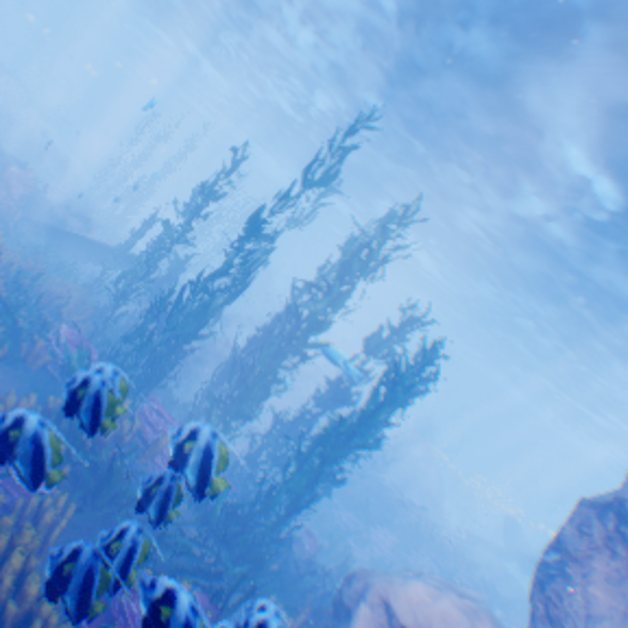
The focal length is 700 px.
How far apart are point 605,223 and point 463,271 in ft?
64.1

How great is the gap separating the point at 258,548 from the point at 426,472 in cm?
3022

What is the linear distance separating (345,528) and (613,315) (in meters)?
13.6

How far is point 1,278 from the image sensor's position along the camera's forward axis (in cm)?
1380

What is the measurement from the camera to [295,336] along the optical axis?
45.0 ft

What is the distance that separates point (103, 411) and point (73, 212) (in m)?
26.7

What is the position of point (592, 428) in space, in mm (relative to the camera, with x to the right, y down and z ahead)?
(18778, 7485, 55691)

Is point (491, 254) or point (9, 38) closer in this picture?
point (491, 254)

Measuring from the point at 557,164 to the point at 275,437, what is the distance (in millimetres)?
11291

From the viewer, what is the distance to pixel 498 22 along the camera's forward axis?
16301 millimetres

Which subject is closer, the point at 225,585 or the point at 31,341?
the point at 225,585

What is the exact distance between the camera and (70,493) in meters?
9.87

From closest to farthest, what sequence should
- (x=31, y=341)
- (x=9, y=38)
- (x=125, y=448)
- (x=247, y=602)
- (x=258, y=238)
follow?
(x=247, y=602), (x=125, y=448), (x=31, y=341), (x=258, y=238), (x=9, y=38)

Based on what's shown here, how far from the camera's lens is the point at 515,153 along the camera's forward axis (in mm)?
22171

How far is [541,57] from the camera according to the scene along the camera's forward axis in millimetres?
16419

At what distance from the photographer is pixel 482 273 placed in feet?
127

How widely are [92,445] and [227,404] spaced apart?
170 inches

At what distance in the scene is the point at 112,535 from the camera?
5.43 m

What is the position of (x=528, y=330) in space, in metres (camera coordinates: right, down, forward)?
(11.48, 0.54, 42.67)

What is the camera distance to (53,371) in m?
12.4

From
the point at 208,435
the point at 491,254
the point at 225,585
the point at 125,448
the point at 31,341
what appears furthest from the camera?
the point at 491,254

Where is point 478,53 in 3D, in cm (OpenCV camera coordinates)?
(406, -672, 1818)

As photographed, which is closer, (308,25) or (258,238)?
(258,238)
